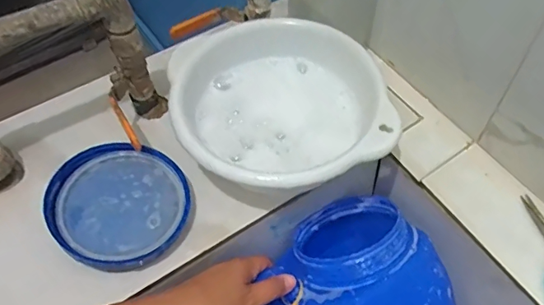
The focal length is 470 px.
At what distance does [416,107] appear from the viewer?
54.0 cm

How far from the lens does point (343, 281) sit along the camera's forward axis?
0.445 metres

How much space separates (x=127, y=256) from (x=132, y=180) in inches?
3.15

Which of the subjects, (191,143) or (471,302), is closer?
(191,143)

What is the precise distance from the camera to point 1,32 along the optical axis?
1.279ft

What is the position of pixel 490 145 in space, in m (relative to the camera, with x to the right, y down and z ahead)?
(0.236, -0.007, 0.501)

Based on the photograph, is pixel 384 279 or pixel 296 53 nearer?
pixel 384 279

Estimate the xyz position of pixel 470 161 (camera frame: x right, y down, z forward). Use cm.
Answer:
(21.1, 1.0, 49.4)

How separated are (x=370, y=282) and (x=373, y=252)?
0.088ft

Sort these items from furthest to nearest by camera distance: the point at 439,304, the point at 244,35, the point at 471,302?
the point at 471,302
the point at 244,35
the point at 439,304

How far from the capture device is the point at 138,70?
1.617 ft

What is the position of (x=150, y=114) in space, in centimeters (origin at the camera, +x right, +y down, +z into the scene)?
(-13.7, -4.3, 54.2)

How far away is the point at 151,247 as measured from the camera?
1.427 ft

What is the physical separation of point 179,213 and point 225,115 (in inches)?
4.42

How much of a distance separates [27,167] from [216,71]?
8.71 inches

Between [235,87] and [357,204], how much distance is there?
0.190m

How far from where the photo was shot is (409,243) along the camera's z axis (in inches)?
17.90

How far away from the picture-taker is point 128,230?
449 mm

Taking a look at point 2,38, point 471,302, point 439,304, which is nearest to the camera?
point 2,38

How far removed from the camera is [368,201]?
0.532 m

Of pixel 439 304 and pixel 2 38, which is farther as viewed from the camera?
pixel 439 304

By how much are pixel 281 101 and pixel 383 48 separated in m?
0.167

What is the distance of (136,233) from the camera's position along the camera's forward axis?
0.447 metres
